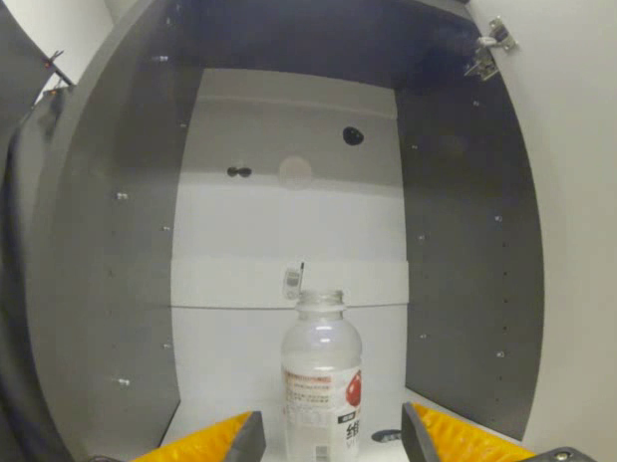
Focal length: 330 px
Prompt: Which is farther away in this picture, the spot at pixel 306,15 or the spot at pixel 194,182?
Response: That's the spot at pixel 194,182.

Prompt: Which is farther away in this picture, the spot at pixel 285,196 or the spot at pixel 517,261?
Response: That's the spot at pixel 285,196.

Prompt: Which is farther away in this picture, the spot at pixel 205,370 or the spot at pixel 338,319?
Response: That's the spot at pixel 205,370.

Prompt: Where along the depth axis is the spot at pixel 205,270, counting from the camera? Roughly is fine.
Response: Around 0.43 metres.

